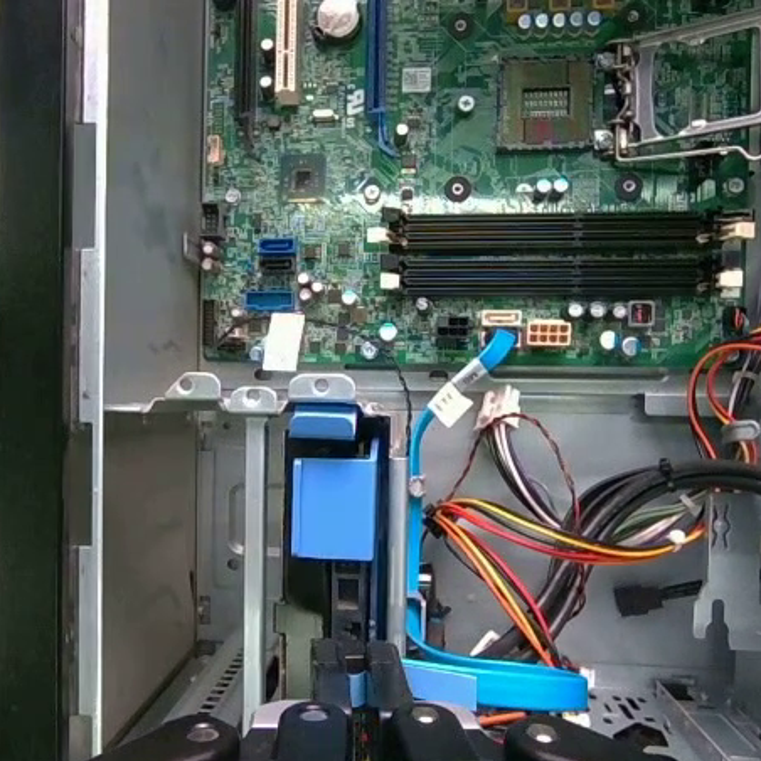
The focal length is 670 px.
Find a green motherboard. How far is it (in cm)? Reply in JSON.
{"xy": [406, 169], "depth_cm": 30.7}
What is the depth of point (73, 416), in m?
0.168
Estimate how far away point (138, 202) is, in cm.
25.3
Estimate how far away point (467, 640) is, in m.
0.321
